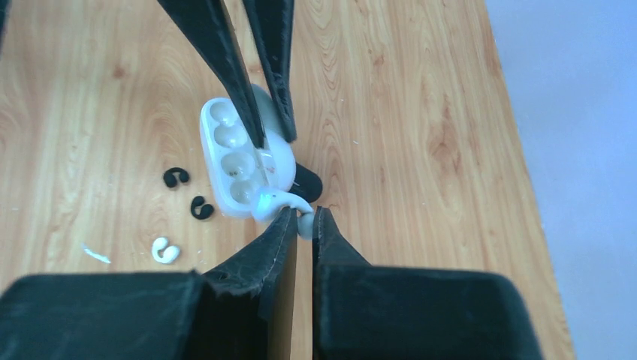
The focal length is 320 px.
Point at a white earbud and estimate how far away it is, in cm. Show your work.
Location: (171, 251)
Edge pixels: (153, 243), (174, 259)
Span in the image = √((174 − 153)² + (259 − 243)²) = 26 px
Physical span ≈ 2.8 cm
Distance = focal length × physical span ÷ span in the image = 320 × 2.8 ÷ 26 = 34.5 cm
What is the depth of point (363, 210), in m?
0.417
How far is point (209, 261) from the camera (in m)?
0.350
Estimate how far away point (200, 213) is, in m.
0.355
